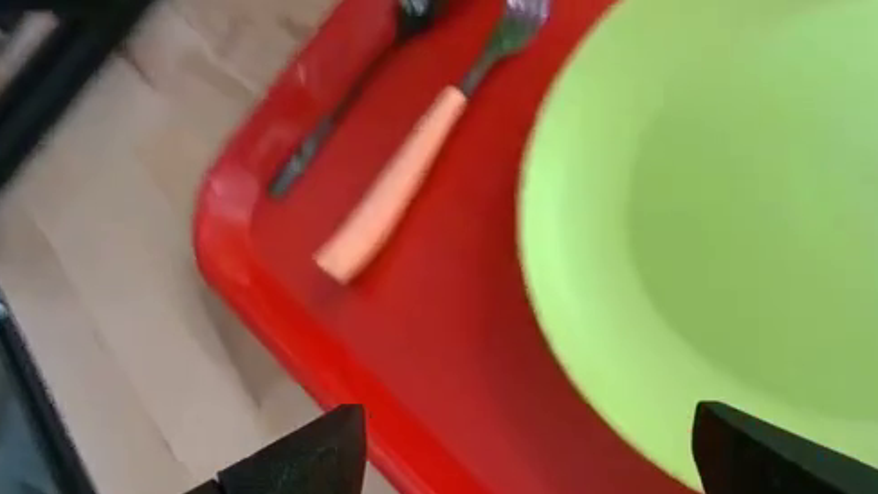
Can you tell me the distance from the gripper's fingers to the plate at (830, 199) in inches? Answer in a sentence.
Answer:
The distance from the fingertips to the plate at (830, 199) is 6.6 inches.
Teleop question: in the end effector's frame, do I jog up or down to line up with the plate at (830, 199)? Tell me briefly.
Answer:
Move up.
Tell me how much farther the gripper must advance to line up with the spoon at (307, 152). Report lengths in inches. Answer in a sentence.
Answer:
To be level with the spoon at (307, 152), the gripper must still advance 9.9 inches.
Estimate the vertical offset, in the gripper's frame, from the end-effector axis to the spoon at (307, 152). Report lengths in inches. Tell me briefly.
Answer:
It's 1.3 inches up in the gripper's frame.
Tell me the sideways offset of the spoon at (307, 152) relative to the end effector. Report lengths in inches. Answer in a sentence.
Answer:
For the fingers to line up with the spoon at (307, 152), the hand should shift 4.4 inches left.
